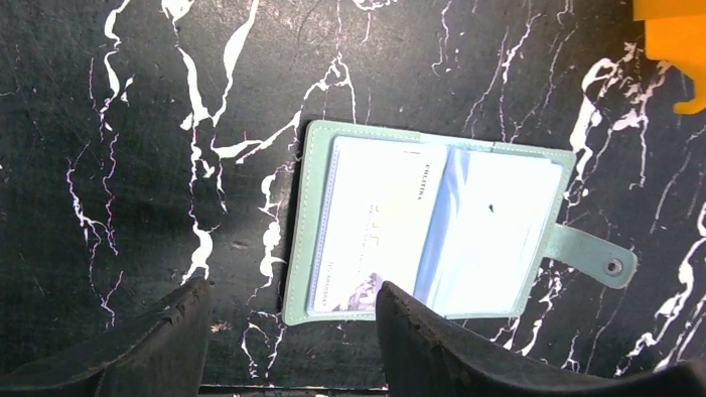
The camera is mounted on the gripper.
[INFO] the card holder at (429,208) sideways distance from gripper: Right by 7 cm
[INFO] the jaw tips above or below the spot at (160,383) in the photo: Above
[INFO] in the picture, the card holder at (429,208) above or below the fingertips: Above
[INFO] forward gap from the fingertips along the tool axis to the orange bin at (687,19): 13 cm
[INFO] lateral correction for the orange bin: Right
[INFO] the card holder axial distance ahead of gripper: 7 cm
